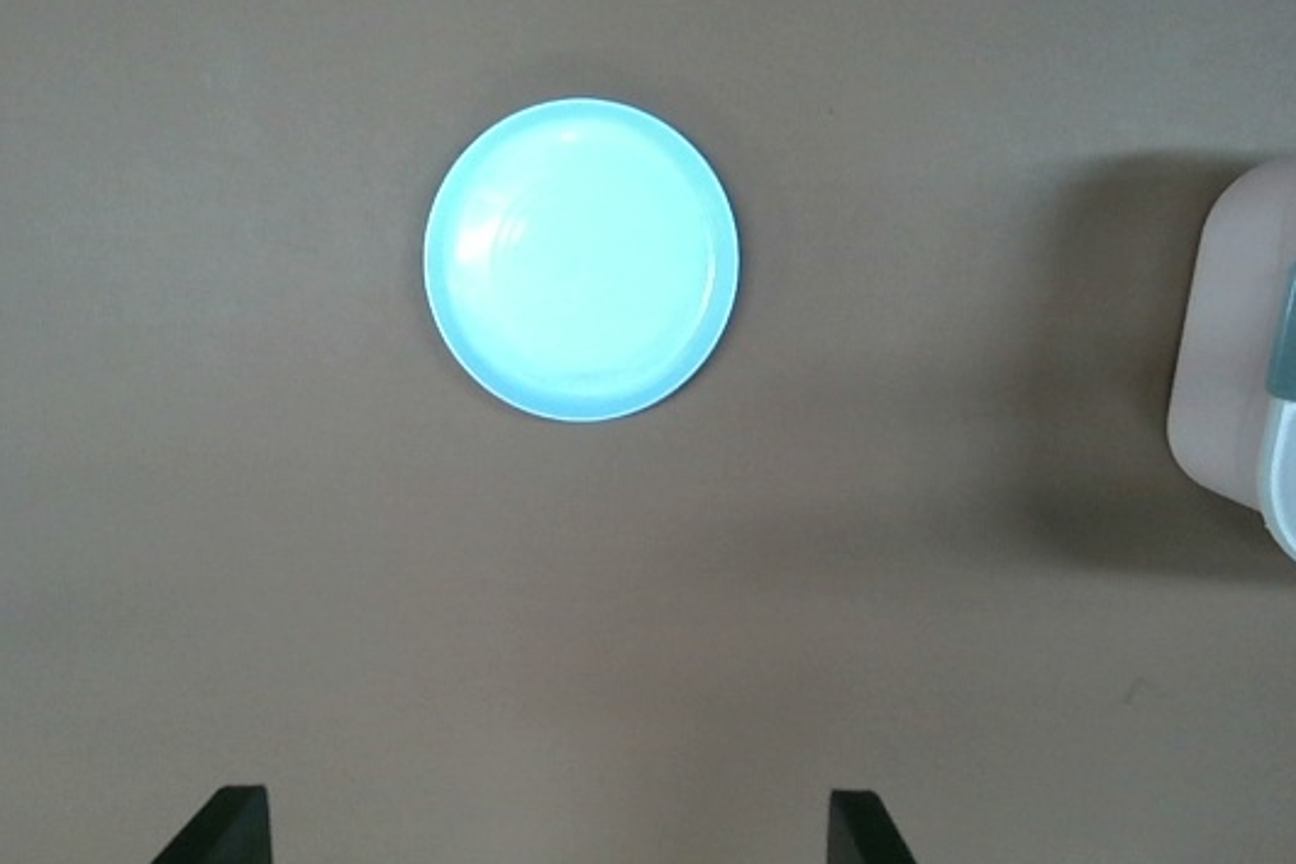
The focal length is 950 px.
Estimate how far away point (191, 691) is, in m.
0.635
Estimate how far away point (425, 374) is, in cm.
59.0
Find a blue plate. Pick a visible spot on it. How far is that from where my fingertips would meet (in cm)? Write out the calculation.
Where the fingertips would meet: pixel (548, 844), depth ~ 16.4 cm
Blue plate: pixel (582, 225), depth ~ 56.6 cm
Ahead = object depth - fingertip depth = 56.6 - 16.4 = 40.2 cm
Right of the fingertips ~ -0.5 cm
Down from the fingertips ~ -21.8 cm
Distance = sqrt(ahead**2 + right**2 + down**2) = sqrt(40.2**2 + (-0.5)**2 + (-21.8)**2) = 45.7 cm
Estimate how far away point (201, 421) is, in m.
0.598
